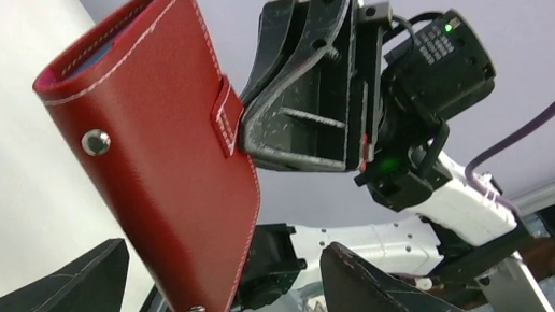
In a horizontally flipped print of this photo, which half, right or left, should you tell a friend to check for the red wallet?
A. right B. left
A.
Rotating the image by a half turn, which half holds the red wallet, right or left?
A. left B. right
B.
